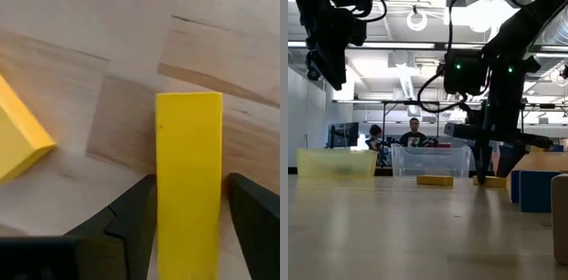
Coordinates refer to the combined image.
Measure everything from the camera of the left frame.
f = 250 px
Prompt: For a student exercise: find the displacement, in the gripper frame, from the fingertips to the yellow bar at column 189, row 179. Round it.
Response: Approximately 0cm to the left, 1cm up and 1cm back.

